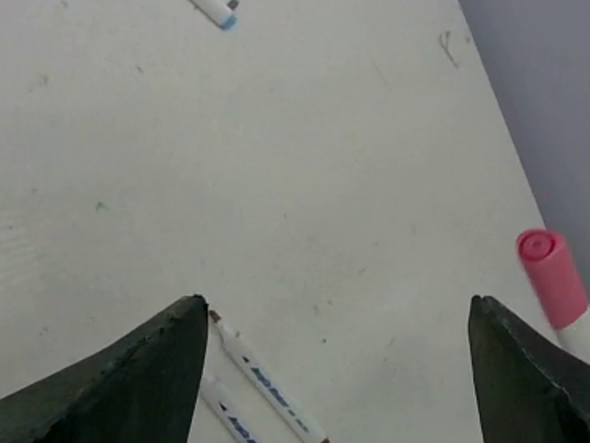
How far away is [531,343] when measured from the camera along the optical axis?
4.20 inches

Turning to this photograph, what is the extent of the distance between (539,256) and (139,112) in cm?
26.1

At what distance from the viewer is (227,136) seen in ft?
1.318

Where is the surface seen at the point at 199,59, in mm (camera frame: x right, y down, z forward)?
(-60, -102, 402)

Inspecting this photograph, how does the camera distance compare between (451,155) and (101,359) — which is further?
(451,155)

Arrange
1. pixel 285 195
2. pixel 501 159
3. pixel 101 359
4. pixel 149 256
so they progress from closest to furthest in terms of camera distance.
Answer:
pixel 101 359
pixel 149 256
pixel 285 195
pixel 501 159

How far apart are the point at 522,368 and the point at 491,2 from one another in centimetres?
78.3

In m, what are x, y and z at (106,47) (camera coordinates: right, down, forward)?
(-0.102, -0.096, 0.354)

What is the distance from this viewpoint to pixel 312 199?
17.55 inches

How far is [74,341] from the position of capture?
0.979ft

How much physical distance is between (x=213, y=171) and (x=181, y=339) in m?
0.266

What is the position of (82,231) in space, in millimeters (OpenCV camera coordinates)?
(-101, 4, 315)

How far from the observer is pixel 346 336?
0.432m

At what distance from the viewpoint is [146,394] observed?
4.22 inches

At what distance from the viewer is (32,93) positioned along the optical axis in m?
0.315

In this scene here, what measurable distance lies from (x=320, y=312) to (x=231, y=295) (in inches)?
2.98

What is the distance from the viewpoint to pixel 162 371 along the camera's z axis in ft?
0.379

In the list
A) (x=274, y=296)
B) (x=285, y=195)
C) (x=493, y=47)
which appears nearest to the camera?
(x=274, y=296)

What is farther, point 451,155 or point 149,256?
point 451,155

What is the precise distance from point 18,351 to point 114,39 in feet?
0.574

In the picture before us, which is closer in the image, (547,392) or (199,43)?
(547,392)

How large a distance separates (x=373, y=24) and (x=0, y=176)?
386 millimetres

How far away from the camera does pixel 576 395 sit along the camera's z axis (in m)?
0.083
